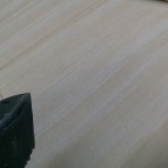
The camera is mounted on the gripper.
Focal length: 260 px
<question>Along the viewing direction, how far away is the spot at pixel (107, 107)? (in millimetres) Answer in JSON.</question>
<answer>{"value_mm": 137}</answer>
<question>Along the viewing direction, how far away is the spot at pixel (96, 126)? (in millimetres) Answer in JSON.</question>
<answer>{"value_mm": 132}</answer>
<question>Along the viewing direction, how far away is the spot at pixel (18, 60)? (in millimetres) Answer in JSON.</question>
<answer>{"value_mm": 152}</answer>
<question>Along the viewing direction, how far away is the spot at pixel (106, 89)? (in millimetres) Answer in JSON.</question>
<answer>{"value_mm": 142}</answer>
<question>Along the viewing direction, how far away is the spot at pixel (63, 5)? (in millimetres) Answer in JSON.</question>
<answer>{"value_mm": 172}</answer>
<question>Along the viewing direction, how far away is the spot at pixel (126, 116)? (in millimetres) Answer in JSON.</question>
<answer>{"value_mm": 134}</answer>
